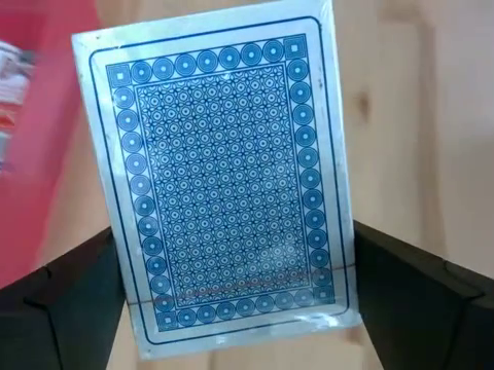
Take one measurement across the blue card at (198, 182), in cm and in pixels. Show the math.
True span ≈ 6.3 cm
Edges: (106, 198), (345, 157)
Span in the image = √((345 - 106)² + (198 - 157)²) = 242 px
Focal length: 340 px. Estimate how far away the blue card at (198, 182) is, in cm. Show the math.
Distance = focal length · true span / span in the image = 340 · 6.3 / 242 = 8.9 cm
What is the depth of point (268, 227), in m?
0.090
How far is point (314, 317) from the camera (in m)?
0.095
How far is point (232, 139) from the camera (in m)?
0.085
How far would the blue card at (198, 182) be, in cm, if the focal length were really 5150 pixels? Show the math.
Distance = focal length · true span / span in the image = 5150 · 6.3 / 242 = 134.1 cm
